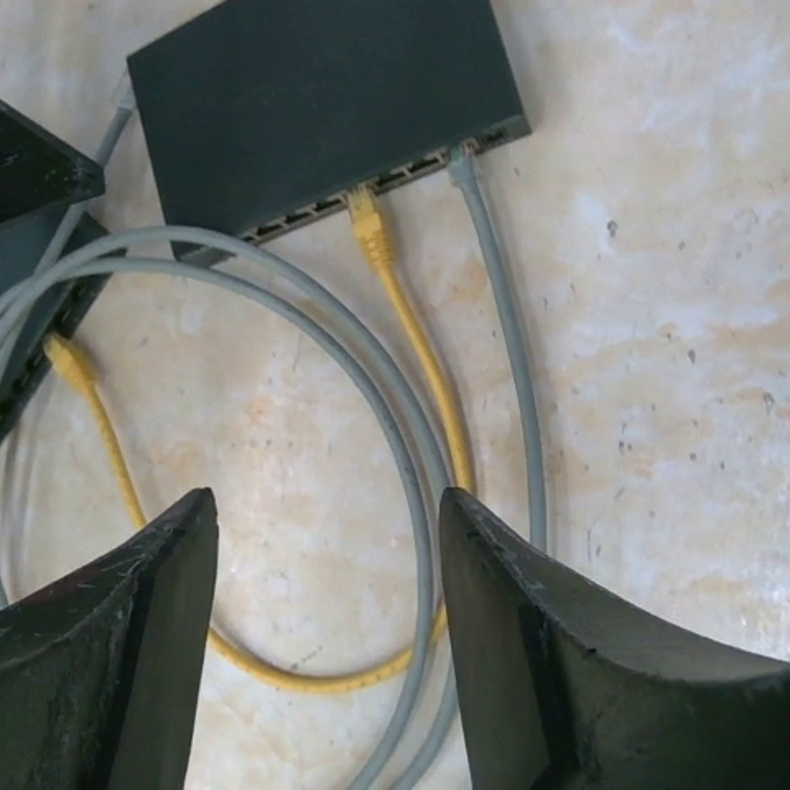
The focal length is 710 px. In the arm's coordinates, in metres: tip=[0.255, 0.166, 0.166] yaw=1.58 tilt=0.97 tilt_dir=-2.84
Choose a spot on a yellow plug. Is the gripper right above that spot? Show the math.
Yellow plug: at (369, 223)
Spot straight below the gripper: (480, 466)
Offset right in the image ≈ -0.040 m
Offset up in the image ≈ 0.098 m
Image right, in the arm's axes = (cos(yaw), sin(yaw)) = (cos(1.58), sin(1.58)) = (-0.009, 1.000)
Image up, in the arm's axes = (-sin(yaw), cos(yaw)) = (-1.000, -0.009)
Move = offset right · image right + offset up · image up = -0.040 · (-0.009, 1.000) + 0.098 · (-1.000, -0.009) = (-0.098, -0.041) m
Goal = tip + move = (0.255, 0.166) + (-0.098, -0.041) = (0.157, 0.125) m
Length of the move = √((-0.098)² + (-0.041)²) = 0.106 m
Lined up (within 0.02 m)? 0.106 ≥ 0.02, so no
